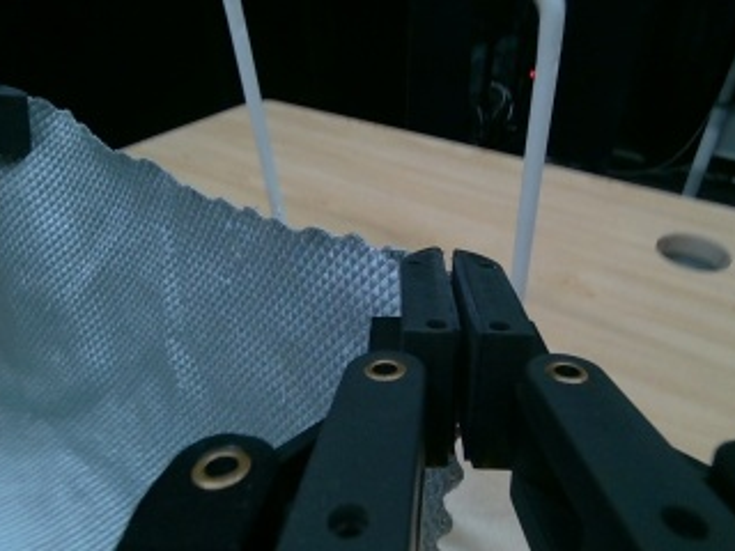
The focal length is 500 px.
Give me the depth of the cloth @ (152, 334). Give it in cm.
18.6 cm or so.

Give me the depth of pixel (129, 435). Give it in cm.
It's roughly 19.9 cm from the lens.

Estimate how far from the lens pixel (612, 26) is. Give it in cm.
135.9 cm.

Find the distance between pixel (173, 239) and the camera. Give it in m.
0.177 m or so.

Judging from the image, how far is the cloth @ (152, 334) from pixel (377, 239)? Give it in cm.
That's roughly 22.2 cm.

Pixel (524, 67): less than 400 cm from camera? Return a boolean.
true

